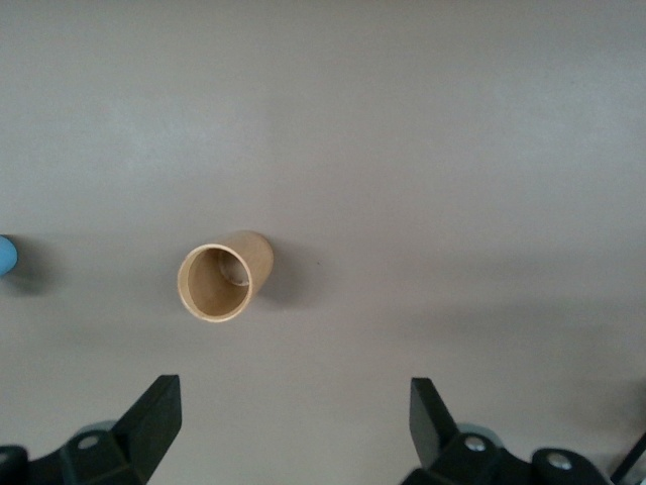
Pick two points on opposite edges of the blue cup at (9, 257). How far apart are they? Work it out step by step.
True size: about 4.6 cm
Endpoints: (9, 238), (9, 273)
Size in pixels = 273 - 238 = 35 px
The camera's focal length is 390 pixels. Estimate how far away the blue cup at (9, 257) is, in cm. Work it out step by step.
Distance = focal length * true size / size in pixels = 390 * 4.6 / 35 = 51.3 cm
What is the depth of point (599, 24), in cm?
45.3
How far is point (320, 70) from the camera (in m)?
0.47
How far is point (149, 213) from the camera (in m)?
0.51
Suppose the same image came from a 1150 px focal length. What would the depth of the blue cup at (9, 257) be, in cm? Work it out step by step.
Distance = focal length * true size / size in pixels = 1150 * 4.6 / 35 = 151.1 cm
